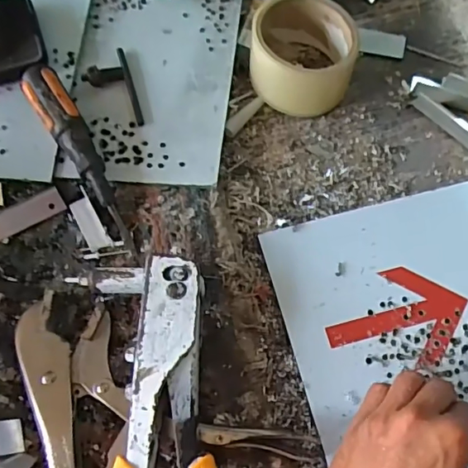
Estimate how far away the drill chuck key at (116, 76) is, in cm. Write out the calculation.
Edges: (81, 75), (143, 125)
Physical size parallel to the image plane ≈ 6.5 cm
Apparent size = √((143 - 81)² + (125 - 75)²) = 80 px
Focal length ≈ 520 px
Depth = focal length × physical size / apparent size = 520 × 6.5 / 80 = 42.2 cm
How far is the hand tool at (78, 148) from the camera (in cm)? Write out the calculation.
Edges: (31, 66), (133, 254)
Physical size parallel to the image plane ≈ 16.5 cm
Apparent size = √((133 - 31)² + (254 - 66)²) = 214 px
Depth = focal length × physical size / apparent size = 520 × 16.5 / 214 = 40.1 cm
